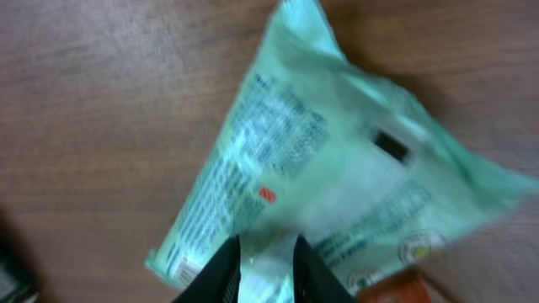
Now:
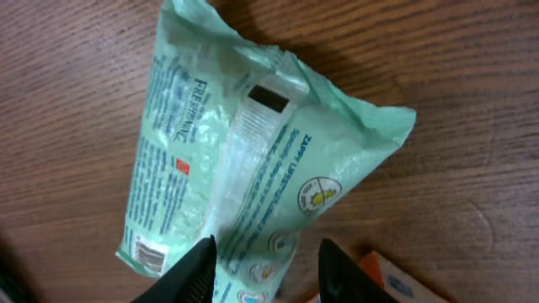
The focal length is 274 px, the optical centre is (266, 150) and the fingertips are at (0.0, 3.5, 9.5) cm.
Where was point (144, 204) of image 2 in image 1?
[203, 227]
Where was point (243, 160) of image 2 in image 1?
[349, 203]
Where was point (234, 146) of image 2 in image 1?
[341, 188]
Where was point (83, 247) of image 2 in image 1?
[104, 242]
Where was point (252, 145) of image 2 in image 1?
[365, 191]
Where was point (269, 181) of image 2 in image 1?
[371, 225]
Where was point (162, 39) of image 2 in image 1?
[273, 59]
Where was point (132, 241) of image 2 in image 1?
[175, 261]
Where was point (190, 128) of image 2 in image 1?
[293, 163]
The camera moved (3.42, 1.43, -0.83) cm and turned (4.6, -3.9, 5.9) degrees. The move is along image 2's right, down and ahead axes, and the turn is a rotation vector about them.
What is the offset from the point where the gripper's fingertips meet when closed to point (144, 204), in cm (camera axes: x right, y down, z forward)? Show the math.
Same point in image 1: (203, 227)
Lens distortion: small
Without the rotation = (203, 227) rotated by (-4.6, 3.9, -5.9) degrees = (230, 255)
Parallax in x = 230 - 144 = 86 px
Pixels from centre = 230 - 266 = -36 px
Depth = (focal length · move right - pixels from centre · move ahead) / parallax = (274 · 3.42 - (-36) · (-0.83)) / 86 = (937.08 - 29.88) / 86 = 907.2 / 86 = 10.5 cm
Right of the camera = (x - centre x) · depth / focal length = (144 - 266) · 10.5 / 274 = -4.7 cm
Down from the camera = (y - centre y) · depth / focal length = (204 - 150) · 10.5 / 274 = 2.1 cm
Offset = (right, down, depth) - fingertips = (-4.7, 2.1, 10.5) - (0.0, 3.5, 9.5) = (-4.7, -1.4, 1.0) cm
If I closed now, would that point be between the fingertips? maybe
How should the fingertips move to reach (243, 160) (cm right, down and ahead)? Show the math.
Same point in image 1: (349, 203)
Lens distortion: small
Without the rotation = (349, 203) rotated by (-4.6, 3.9, -5.9) degrees = (378, 218)
Parallax in x = 378 - 243 = 135 px
Pixels from centre = 378 - 266 = 112 px
Depth = (focal length · move right - pixels from centre · move ahead) / parallax = (274 · 3.42 - 112 · (-0.83)) / 135 = (937.08 - (-92.96)) / 135 = 1030.04 / 135 = 7.6 cm
Right of the camera = (x - centre x) · depth / focal length = (243 - 266) · 7.6 / 274 = -0.6 cm
Down from the camera = (y - centre y) · depth / focal length = (160 - 150) · 7.6 / 274 = 0.3 cm
Offset = (right, down, depth) - fingertips = (-0.6, 0.3, 7.6) - (0.0, 3.5, 9.5) = (-0.6, -3.2, -1.9) cm
If I closed now, would that point be between the fingertips? no
